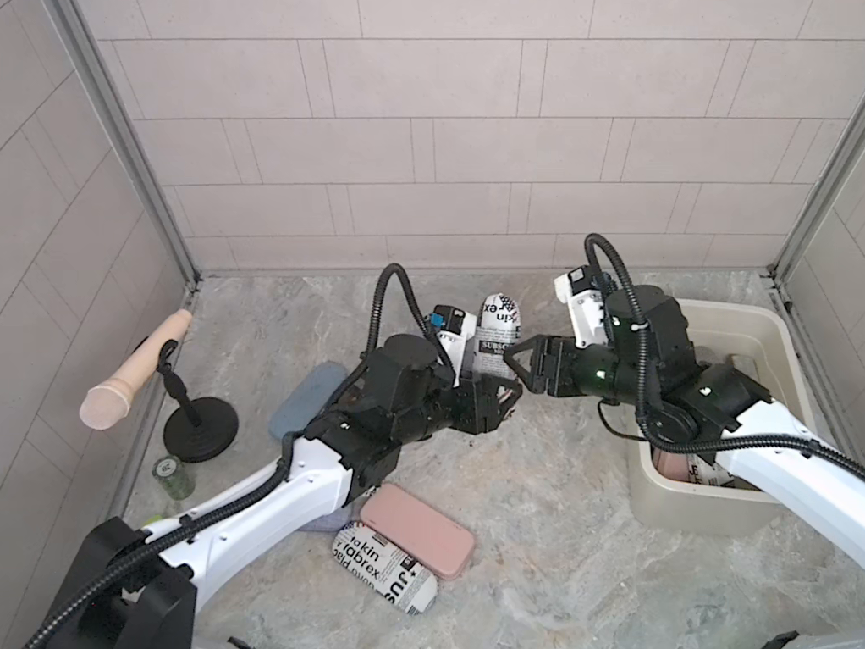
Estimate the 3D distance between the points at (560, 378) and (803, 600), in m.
0.496
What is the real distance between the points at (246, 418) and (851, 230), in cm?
105.8
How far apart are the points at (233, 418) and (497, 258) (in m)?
0.579
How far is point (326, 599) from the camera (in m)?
0.833
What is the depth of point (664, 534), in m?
0.893
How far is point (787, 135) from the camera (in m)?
1.042
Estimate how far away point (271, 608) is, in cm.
82.3
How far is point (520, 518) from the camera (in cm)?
90.8
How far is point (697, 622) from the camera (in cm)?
81.7
